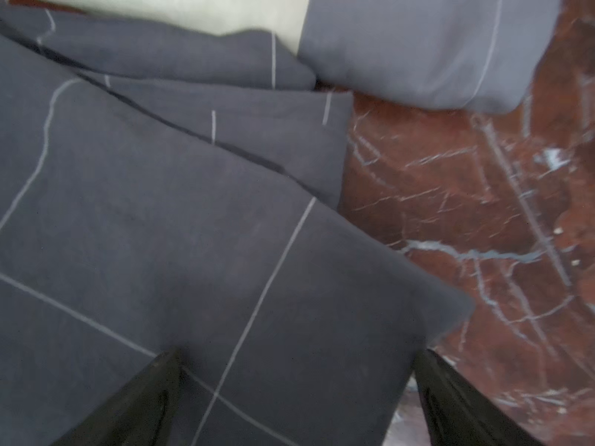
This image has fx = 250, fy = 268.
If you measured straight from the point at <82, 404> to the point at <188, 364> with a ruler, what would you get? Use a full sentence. From the point at <82, 404> to the point at <188, 364> it is 0.038 meters.
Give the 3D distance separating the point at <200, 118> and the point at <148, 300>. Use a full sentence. The direct distance between the point at <200, 118> and the point at <148, 300> works out to 0.069 meters.
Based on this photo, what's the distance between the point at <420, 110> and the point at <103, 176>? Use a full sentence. distance from the point at <420, 110> to the point at <103, 176> is roughly 0.138 meters
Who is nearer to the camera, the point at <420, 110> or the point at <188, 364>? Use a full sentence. Of the point at <420, 110> and the point at <188, 364>, nearest the camera position is the point at <188, 364>.
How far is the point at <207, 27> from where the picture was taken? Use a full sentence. The depth of the point at <207, 27> is 0.097 meters.
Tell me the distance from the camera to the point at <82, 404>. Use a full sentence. From the lens, the point at <82, 404> is about 0.088 meters away.
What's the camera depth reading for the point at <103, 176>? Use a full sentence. The point at <103, 176> lies at roughly 0.092 meters from the camera.
